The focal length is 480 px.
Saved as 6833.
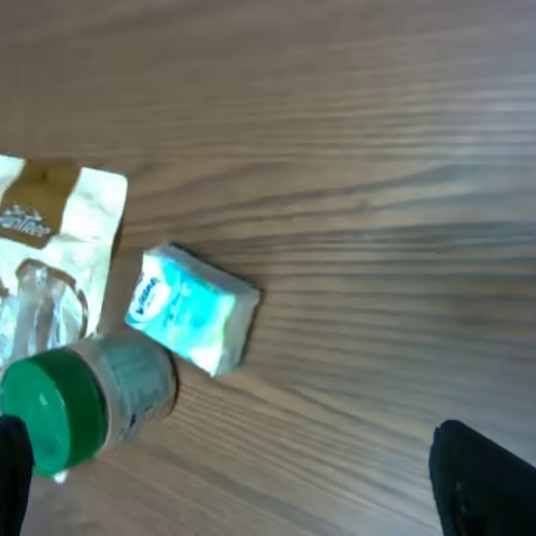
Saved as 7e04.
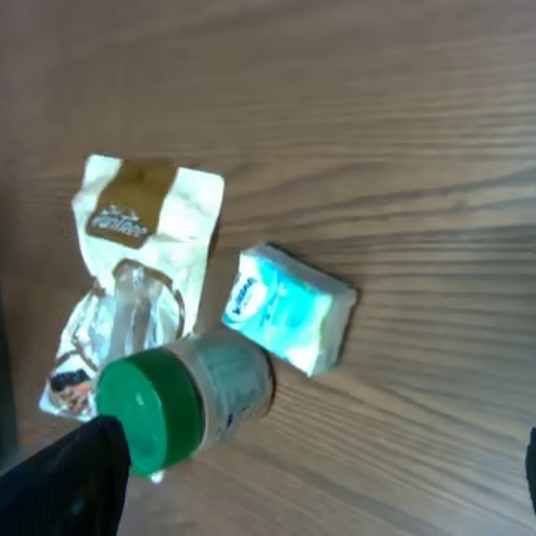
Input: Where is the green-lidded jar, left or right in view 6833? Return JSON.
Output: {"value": "left"}
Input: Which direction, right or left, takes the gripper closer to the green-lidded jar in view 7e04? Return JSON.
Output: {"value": "left"}
